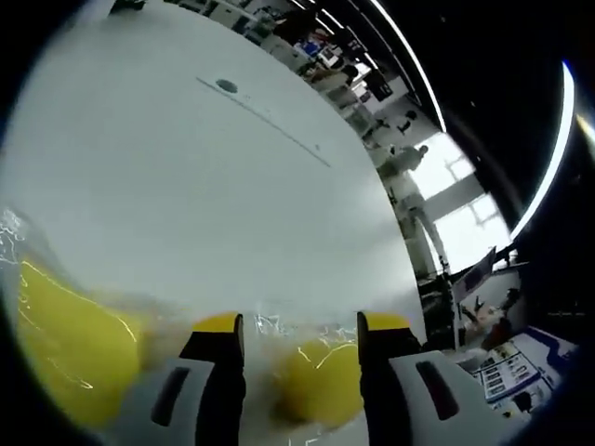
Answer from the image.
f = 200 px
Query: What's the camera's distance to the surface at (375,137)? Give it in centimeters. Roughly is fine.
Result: approximately 293 centimetres
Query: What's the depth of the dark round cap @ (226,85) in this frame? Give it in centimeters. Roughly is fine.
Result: approximately 24 centimetres
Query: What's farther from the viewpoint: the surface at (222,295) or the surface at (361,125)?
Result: the surface at (361,125)
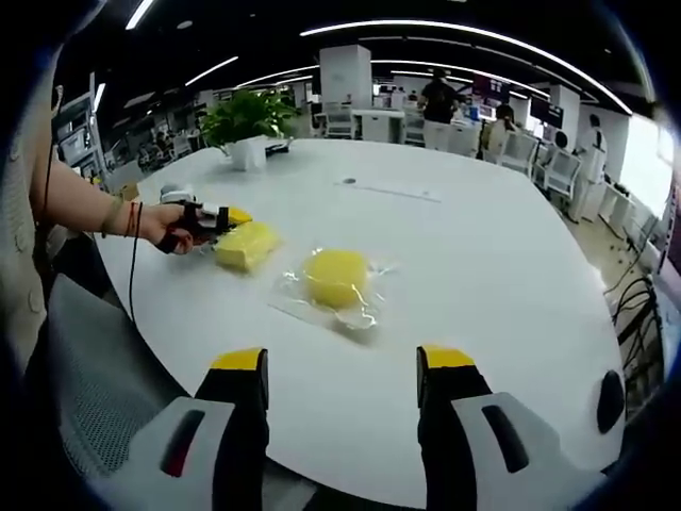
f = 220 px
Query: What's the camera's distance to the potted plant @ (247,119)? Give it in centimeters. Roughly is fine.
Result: approximately 64 centimetres
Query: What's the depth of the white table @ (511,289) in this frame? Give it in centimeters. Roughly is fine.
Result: approximately 28 centimetres
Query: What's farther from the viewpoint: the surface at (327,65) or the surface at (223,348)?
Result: the surface at (327,65)
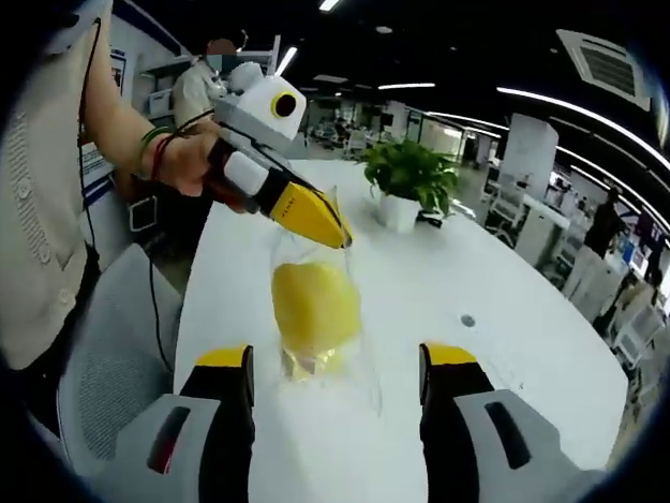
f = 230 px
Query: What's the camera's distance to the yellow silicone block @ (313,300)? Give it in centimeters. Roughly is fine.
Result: approximately 15 centimetres
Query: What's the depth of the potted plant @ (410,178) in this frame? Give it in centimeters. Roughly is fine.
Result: approximately 65 centimetres
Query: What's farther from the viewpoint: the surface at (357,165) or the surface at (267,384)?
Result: the surface at (357,165)
